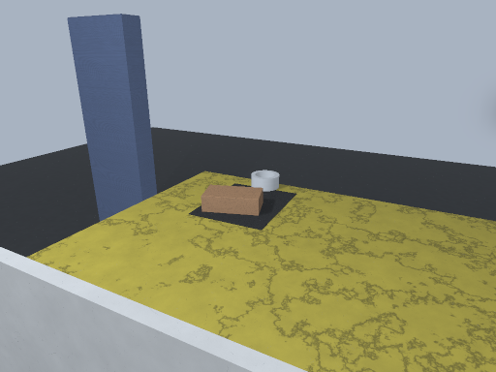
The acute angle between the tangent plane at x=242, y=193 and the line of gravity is 89 deg.
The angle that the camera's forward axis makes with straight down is 70 deg.
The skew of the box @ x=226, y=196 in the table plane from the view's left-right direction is 10 deg.
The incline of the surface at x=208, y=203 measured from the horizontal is 90 deg.
